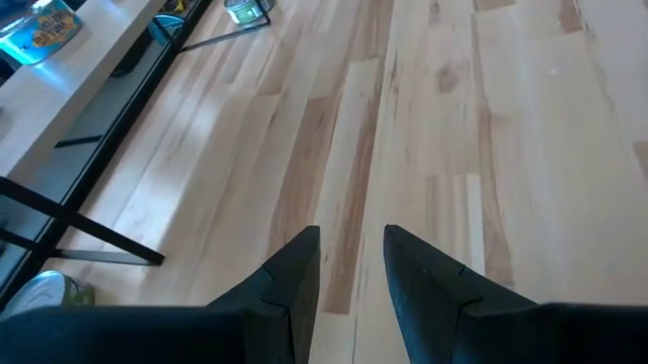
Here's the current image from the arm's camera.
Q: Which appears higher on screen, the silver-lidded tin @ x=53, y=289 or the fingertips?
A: The fingertips
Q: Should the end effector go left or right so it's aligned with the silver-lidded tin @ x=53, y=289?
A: Left
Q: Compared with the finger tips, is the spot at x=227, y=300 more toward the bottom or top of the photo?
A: Bottom
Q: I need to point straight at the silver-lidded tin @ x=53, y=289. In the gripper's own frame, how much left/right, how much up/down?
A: Left: 28.1 cm / down: 15.2 cm
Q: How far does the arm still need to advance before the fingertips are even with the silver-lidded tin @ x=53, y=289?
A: 16.9 cm
